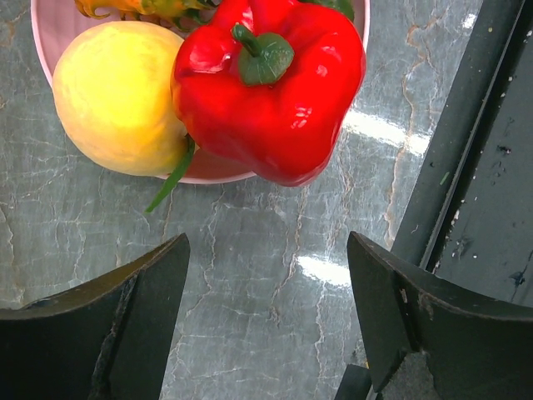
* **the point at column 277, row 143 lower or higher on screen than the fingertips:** higher
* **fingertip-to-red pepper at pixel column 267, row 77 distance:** 7.1 centimeters
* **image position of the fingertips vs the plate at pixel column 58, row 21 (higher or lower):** lower
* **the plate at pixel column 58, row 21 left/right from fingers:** 13.1 centimeters left
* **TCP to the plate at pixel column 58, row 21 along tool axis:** 13.5 centimeters
